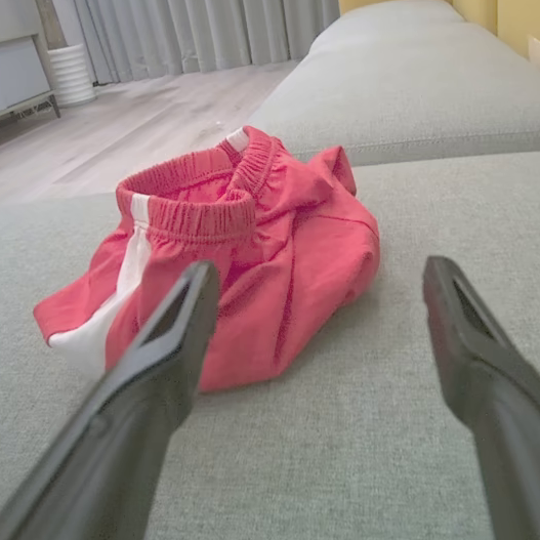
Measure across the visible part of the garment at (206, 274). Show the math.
Real size: about 18.0 cm
Endpoints: (47, 343), (364, 207)
Size in the image = sqrt((364 - 47)^2 + (343 - 207)^2) = 345 px
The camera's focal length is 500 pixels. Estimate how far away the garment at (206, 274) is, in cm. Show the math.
Depth = focal length * real size / size in the image = 500 * 18.0 / 345 = 26.1 cm
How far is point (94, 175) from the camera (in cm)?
194.5
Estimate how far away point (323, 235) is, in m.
0.28
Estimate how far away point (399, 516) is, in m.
0.19
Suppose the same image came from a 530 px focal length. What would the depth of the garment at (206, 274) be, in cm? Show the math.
Depth = focal length * real size / size in the image = 530 * 18.0 / 345 = 27.7 cm
